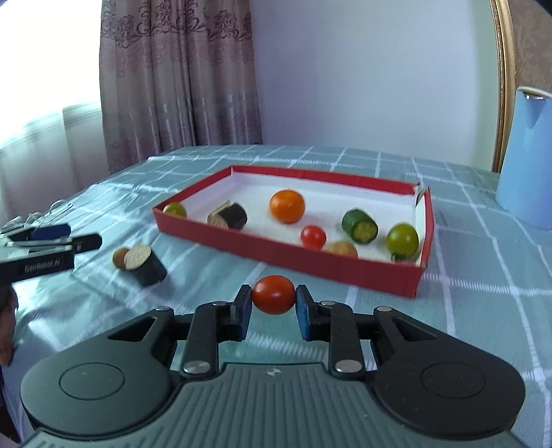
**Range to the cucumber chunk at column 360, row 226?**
Around 258 mm.

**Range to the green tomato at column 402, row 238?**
Around 225 mm.

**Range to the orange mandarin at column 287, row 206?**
Around 302 mm.

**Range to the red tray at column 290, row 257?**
Around 230 mm.

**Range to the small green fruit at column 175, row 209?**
Around 313 mm.

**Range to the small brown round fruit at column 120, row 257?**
Around 246 mm.

